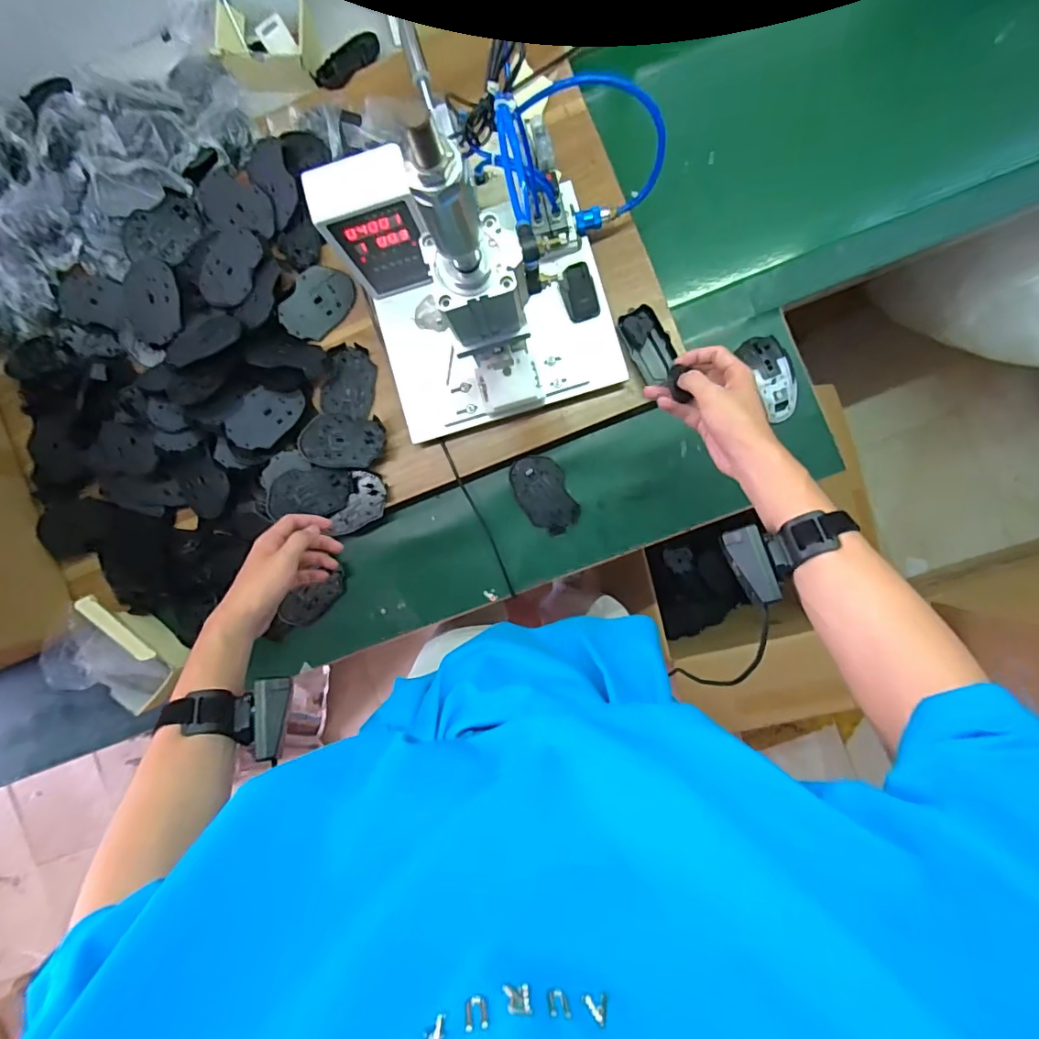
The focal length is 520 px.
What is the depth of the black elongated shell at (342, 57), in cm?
76.3
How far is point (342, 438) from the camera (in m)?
0.712
